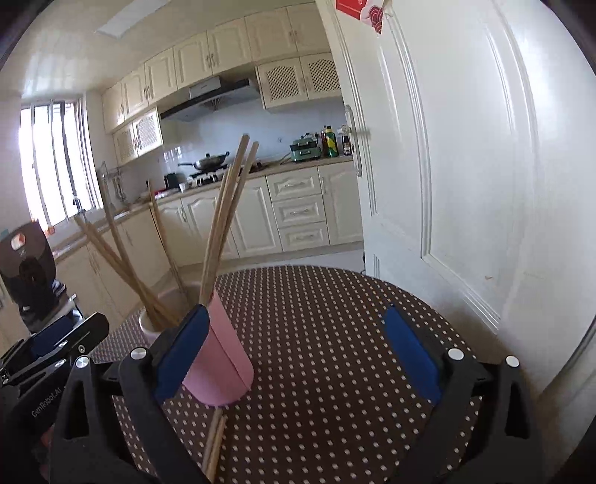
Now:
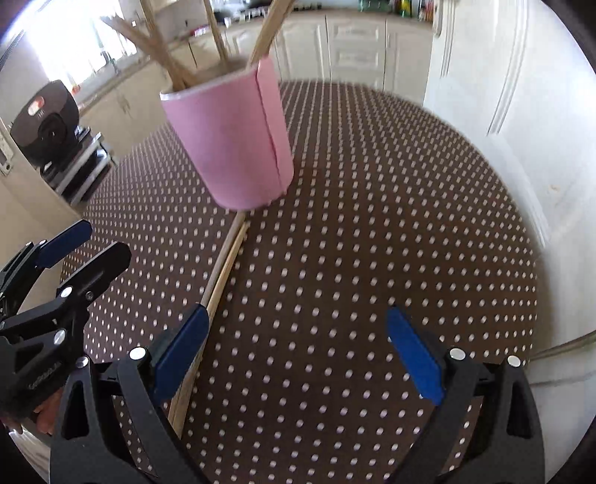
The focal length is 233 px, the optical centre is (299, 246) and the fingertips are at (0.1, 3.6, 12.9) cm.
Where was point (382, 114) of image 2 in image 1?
[318, 294]
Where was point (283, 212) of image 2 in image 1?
[251, 405]
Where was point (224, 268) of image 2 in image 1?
[213, 449]
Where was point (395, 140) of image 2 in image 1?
[332, 321]
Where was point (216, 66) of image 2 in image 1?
[177, 292]
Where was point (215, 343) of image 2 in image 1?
out of view
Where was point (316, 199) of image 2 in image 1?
[274, 392]
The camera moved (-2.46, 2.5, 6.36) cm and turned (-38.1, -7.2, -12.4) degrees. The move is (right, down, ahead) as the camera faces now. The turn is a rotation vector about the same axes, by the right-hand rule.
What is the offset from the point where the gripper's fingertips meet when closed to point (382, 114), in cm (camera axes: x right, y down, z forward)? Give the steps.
In image 1: (318, 294)
Lens distortion: too large to triangulate
Estimated depth ≈ 24.6 cm
Right of the camera ≈ 10.5 cm
Down from the camera ≈ -16.8 cm
From the fingertips = (right, down, depth) - fingertips = (10.5, -16.8, 24.6) - (0.1, 3.6, 12.9) = (10.4, -20.4, 11.7) cm
If I closed now, would that point be between the fingertips? no
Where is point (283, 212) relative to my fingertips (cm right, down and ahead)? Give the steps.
In image 1: (251, 405)
Lens distortion: too large to triangulate
Estimated depth ≈ 19.0 cm
Right of the camera = (x - centre x) * depth / focal length = (283 - 299) * 19.0 / 233 = -1.3 cm
Down from the camera = (y - centre y) * depth / focal length = (212 - 246) * 19.0 / 233 = -2.8 cm
From the fingertips = (right, down, depth) - fingertips = (-1.3, -2.8, 19.0) - (0.1, 3.6, 12.9) = (-1.4, -6.4, 6.1) cm
If I closed now, would that point be between the fingertips? no
